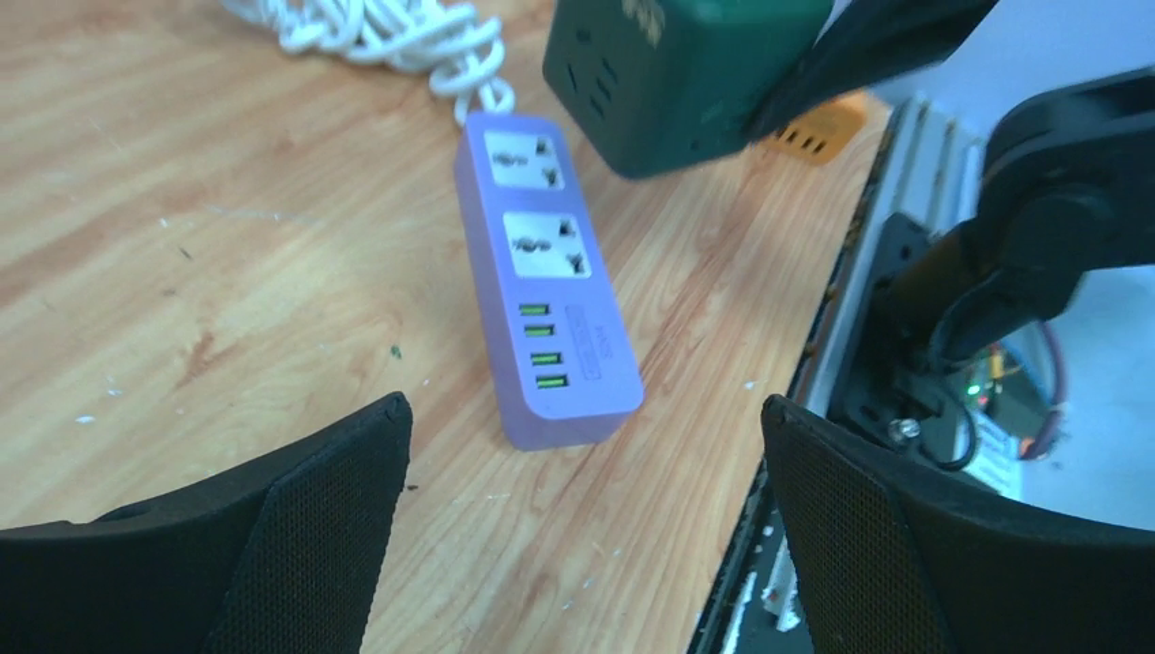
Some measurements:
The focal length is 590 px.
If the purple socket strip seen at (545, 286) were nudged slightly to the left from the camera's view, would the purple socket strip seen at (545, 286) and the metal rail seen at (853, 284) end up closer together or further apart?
further apart

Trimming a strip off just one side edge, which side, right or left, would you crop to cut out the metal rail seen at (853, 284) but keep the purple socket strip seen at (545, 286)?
right

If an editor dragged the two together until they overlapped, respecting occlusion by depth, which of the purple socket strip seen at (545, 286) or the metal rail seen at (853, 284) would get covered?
the metal rail

